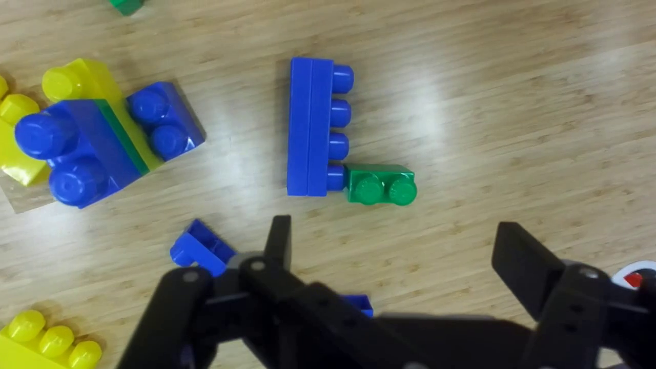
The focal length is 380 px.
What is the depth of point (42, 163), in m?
0.326
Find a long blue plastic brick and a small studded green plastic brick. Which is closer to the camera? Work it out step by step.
Long blue plastic brick: at (64, 135), depth ≈ 21.9 cm
Small studded green plastic brick: at (379, 182), depth ≈ 34.8 cm
Compare the depths: 21.9 < 34.8
Closer to the camera: long blue plastic brick
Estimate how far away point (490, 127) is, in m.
0.399
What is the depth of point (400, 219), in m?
0.415
